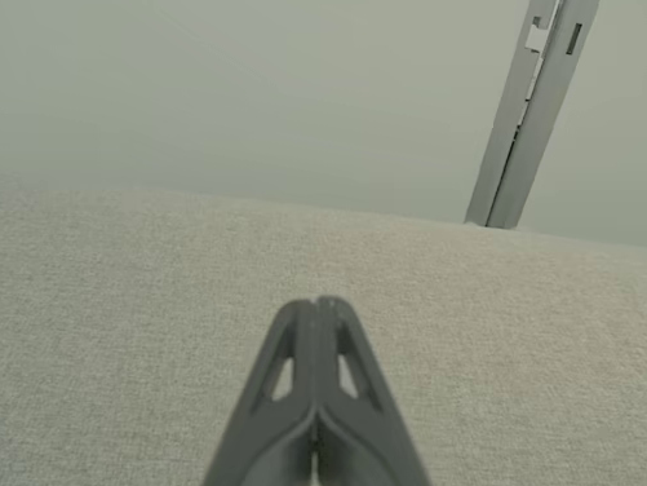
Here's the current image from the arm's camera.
the point at (89,194) distance to camera: 47.4 centimetres
the point at (207,268) depth from viewpoint: 38.5 centimetres
the point at (207,268) distance from the point at (559,212): 60.6 centimetres
